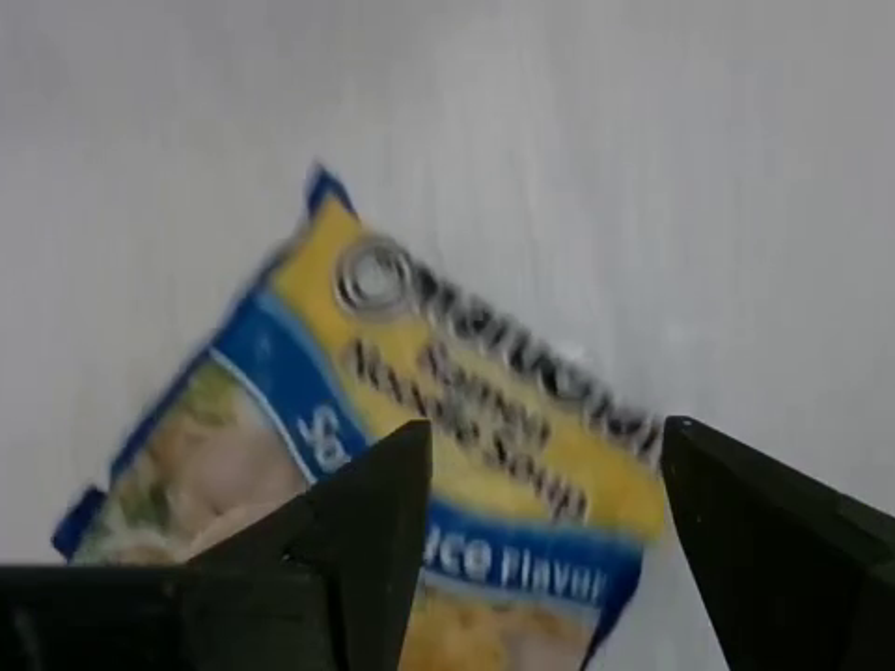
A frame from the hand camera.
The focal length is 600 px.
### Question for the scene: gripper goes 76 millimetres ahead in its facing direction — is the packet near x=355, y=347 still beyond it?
No

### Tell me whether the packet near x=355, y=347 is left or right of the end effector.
Pretty sure it's left.

